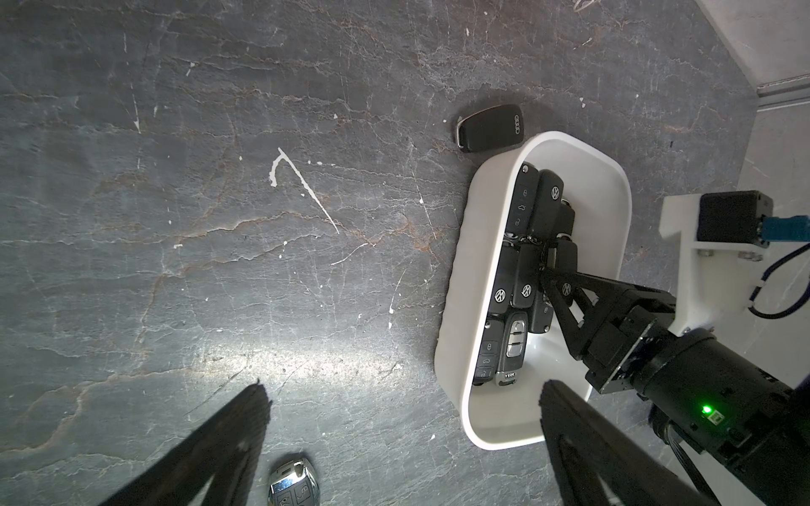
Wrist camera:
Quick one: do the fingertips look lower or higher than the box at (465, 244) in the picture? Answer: The fingertips are lower in the picture.
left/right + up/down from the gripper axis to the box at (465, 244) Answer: Move 54 millimeters to the right and 26 millimeters down.
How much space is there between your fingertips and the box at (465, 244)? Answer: About 170 millimeters from the box at (465, 244).
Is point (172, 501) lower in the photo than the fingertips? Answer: Yes.
